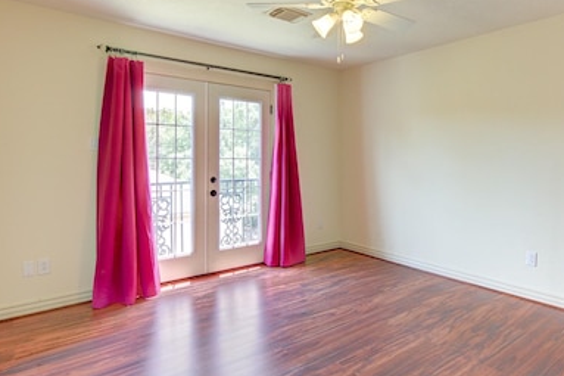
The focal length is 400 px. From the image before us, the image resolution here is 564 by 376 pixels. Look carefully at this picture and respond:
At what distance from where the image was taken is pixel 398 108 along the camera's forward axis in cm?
451

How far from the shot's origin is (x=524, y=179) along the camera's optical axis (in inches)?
129

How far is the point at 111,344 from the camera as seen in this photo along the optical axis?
3035 mm

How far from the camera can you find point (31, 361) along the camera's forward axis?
9.39 feet

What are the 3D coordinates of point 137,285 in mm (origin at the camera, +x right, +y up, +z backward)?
(-1233, -847, -3871)

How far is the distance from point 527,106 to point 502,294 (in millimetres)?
1754

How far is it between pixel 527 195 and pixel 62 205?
4056mm

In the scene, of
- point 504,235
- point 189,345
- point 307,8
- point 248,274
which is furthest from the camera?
point 248,274

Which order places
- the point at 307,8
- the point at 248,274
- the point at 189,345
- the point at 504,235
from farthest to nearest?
the point at 248,274
the point at 504,235
the point at 189,345
the point at 307,8

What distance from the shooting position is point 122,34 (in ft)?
12.6

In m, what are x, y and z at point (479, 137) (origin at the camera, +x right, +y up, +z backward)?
(1.97, 0.50, -3.63)

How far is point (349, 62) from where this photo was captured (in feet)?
15.9

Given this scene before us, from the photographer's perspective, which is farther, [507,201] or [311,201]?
[311,201]

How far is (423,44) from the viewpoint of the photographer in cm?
395

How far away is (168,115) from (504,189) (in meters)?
3.36

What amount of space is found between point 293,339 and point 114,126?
2.36 meters

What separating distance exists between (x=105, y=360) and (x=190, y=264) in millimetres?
1639

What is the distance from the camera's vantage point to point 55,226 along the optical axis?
146 inches

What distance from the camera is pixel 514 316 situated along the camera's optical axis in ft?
9.86

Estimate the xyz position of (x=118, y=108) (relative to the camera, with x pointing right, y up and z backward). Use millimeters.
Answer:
(-1375, 710, -3698)

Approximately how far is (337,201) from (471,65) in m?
2.54

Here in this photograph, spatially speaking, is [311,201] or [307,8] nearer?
[307,8]

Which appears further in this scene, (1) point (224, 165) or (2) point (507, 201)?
(1) point (224, 165)
